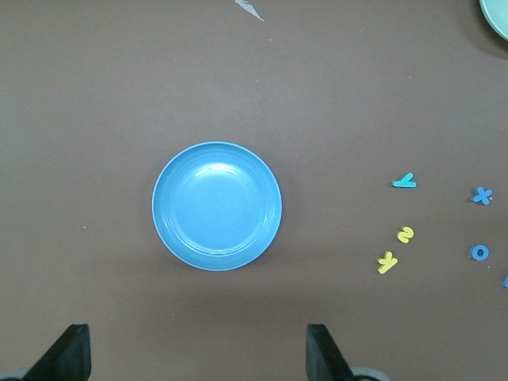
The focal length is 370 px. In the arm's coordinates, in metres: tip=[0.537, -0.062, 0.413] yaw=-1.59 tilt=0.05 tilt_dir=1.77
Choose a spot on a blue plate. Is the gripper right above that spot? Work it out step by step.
Blue plate: pixel (216, 205)
Spot straight below the gripper: (229, 206)
Offset right in the picture ≈ -0.020 m
Offset up in the picture ≈ 0.002 m
Picture right, in the arm's axes = (cos(yaw), sin(yaw)) = (cos(-1.59), sin(-1.59)) = (-0.019, -1.000)
Picture up, in the arm's axes = (-sin(yaw), cos(yaw)) = (1.000, -0.019)
Move = offset right * picture right + offset up * picture up = -0.020 * (-0.019, -1.000) + 0.002 * (1.000, -0.019) = (0.002, 0.020) m
Target = tip + move = (0.537, -0.062) + (0.002, 0.020) = (0.539, -0.042) m
Length of the move = sqrt(0.002^2 + 0.020^2) = 0.02010 m
Lined up (within 0.02 m)? 0.02010 >= 0.02, so no
